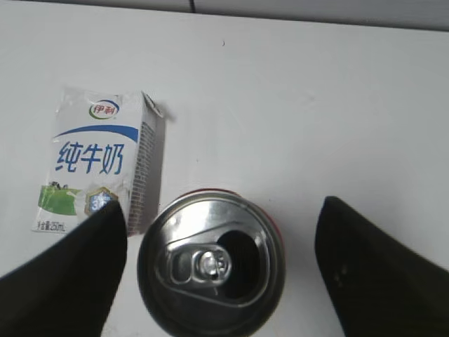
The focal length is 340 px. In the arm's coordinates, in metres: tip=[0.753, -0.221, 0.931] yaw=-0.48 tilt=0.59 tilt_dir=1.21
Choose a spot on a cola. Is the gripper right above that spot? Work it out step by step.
Cola: at (211, 267)
Where the gripper would land: (223, 227)
Error right in the picture ≈ -0.004 m
Error up in the picture ≈ -0.013 m
Picture right, in the arm's axes = (cos(yaw), sin(yaw)) = (cos(-0.48), sin(-0.48)) = (0.887, -0.462)
Picture up, in the arm's axes = (-sin(yaw), cos(yaw)) = (0.462, 0.887)
Move = error right × picture right + error up × picture up = -0.004 × (0.887, -0.462) + (-0.013) × (0.462, 0.887) = (-0.010, -0.010) m
New position = tip + move = (0.753, -0.221) + (-0.010, -0.010) = (0.743, -0.231) m
Distance to move = √((-0.010)² + (-0.010)²) = 0.014 m
Lined up (within 0.02 m)? 0.014 < 0.02, so yes
